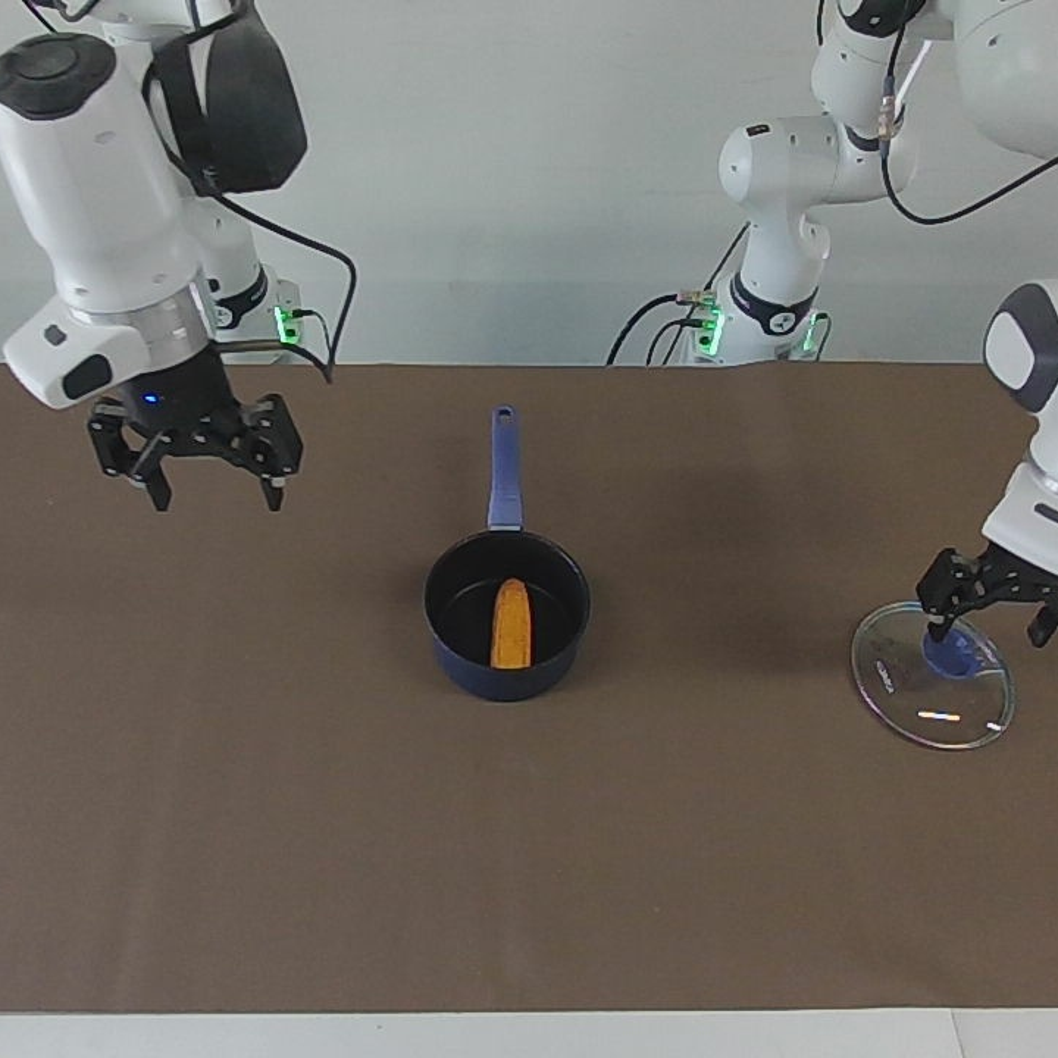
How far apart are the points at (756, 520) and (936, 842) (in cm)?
40.0
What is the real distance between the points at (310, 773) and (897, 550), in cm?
71.4
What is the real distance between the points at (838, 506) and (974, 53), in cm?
51.5
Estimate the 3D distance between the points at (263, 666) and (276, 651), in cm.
2.2
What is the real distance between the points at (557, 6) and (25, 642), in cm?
126.2
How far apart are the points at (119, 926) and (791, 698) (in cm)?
69.2
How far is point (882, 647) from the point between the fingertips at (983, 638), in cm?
15.8
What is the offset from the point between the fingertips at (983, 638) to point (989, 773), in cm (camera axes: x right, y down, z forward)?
4.8, 14.5, 7.6
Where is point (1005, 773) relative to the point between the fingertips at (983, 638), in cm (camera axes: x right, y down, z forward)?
6.5, 14.5, 7.6
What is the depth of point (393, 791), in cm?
88.8
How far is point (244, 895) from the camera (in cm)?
82.9
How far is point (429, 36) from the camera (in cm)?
150.5
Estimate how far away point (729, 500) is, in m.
1.109
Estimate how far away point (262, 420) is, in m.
0.645
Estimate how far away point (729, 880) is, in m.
0.842
